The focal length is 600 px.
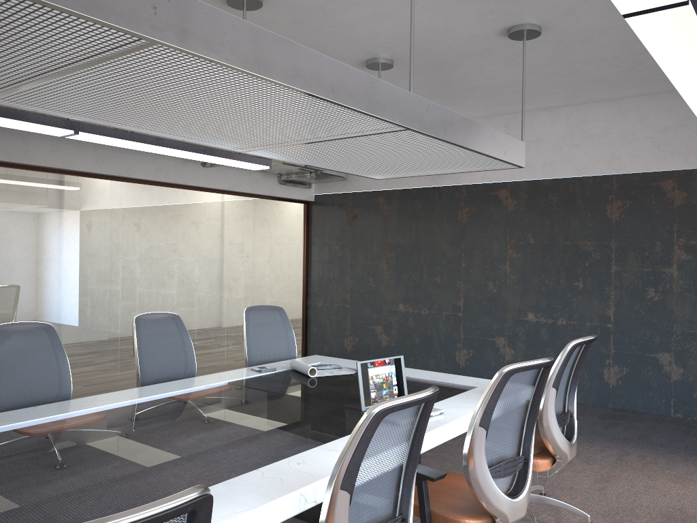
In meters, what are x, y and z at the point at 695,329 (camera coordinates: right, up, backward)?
(3.51, -0.69, -6.10)

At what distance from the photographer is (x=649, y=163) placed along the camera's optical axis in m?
6.37

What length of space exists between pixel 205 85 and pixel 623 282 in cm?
540

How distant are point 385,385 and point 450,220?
4.74m

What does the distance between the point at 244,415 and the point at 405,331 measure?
519 centimetres

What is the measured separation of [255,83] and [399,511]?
1.78 metres

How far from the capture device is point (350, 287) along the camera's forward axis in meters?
8.75

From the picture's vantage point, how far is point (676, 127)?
6214mm

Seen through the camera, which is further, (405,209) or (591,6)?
(405,209)

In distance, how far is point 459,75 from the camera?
19.0ft

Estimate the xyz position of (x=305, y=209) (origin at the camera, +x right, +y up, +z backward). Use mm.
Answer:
(-658, 792, -9184)

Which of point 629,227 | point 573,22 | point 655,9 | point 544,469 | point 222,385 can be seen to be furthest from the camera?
point 629,227

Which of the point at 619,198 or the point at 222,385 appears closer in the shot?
the point at 222,385

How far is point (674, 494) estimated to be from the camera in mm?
4122

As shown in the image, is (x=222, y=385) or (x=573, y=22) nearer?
(x=222, y=385)

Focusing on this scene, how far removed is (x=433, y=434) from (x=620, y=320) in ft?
14.5

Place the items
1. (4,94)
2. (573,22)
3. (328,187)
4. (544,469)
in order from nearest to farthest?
(4,94)
(544,469)
(573,22)
(328,187)

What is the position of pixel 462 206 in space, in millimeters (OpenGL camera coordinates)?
(1450, 697, -7677)

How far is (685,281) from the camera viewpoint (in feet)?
20.2

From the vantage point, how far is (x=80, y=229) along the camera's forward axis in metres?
6.36

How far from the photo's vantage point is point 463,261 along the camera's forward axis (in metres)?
7.67

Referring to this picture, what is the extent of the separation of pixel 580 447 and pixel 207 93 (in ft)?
14.0

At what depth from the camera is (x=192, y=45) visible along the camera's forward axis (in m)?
2.12
